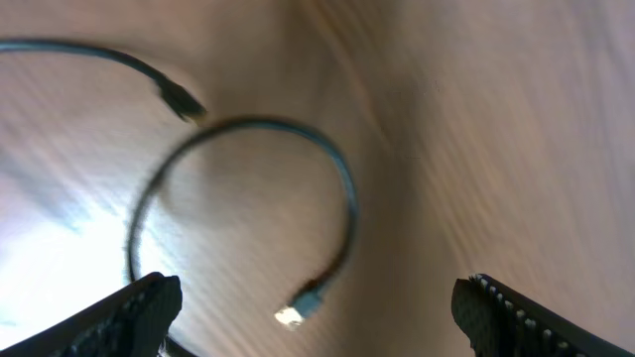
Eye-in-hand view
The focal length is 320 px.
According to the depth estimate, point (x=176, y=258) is 21 cm from the camera.
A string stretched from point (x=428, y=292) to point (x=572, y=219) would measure 21 cm.
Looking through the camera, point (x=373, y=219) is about 26 cm away.
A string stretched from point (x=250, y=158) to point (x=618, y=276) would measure 49 cm.
